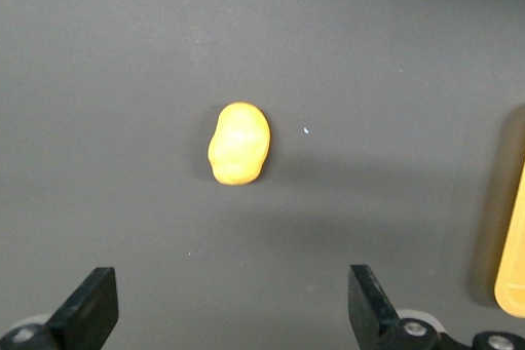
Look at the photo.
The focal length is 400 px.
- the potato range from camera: 42.9 centimetres
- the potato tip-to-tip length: 9.3 centimetres
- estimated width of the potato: 6.5 centimetres
